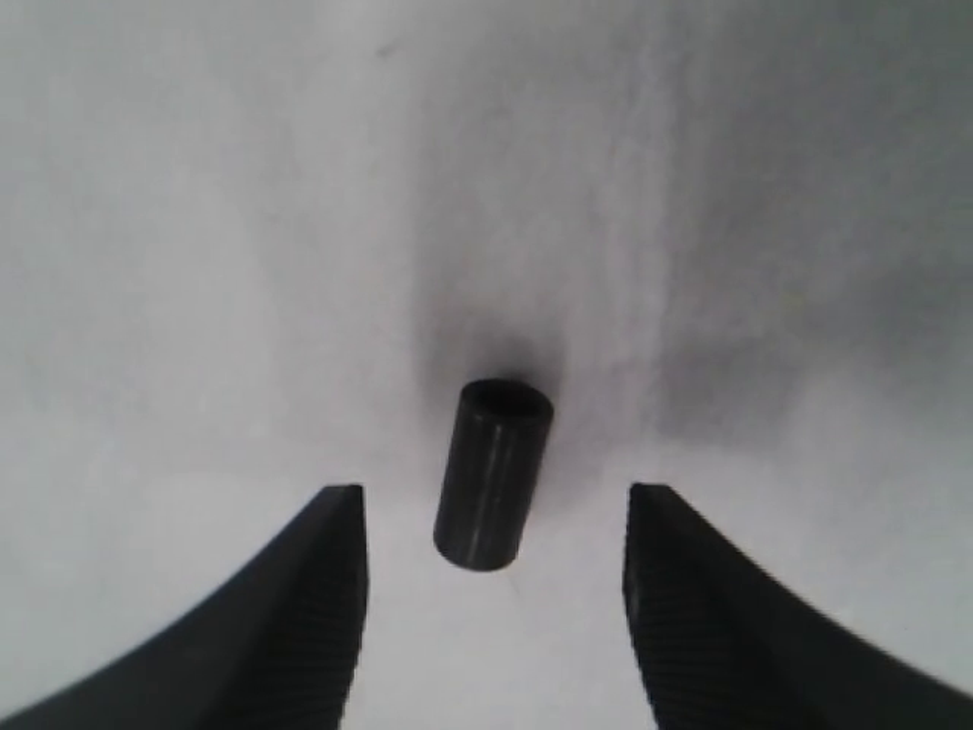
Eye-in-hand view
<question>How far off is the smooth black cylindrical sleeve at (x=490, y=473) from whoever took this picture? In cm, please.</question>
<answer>The smooth black cylindrical sleeve at (x=490, y=473) sits about 13.8 cm away.</answer>
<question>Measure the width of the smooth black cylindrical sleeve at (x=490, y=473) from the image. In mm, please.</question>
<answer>About 17 mm, judging by the image.</answer>
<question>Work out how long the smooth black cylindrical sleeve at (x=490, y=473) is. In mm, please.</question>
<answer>Best guess, 37 mm.</answer>
